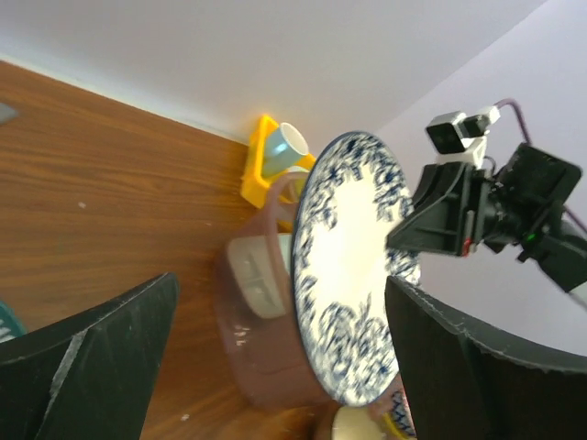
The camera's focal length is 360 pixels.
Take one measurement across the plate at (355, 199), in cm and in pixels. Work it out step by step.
Actual size ≈ 20.5 cm
Edges: (338, 136), (371, 402)
Size in the image = √((371 - 338)² + (402 - 136)²) = 268 px
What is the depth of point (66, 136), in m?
0.460
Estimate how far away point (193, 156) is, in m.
0.635
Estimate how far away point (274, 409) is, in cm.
48.0
